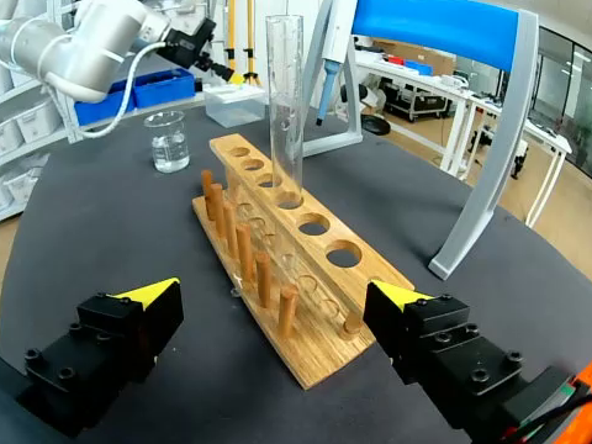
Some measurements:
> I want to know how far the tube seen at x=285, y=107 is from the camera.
About 13.7 centimetres
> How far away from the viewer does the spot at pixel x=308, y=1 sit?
About 196.5 centimetres
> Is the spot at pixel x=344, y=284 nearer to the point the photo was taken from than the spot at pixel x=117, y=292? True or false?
True
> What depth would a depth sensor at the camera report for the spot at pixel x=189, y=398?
About 14.5 centimetres
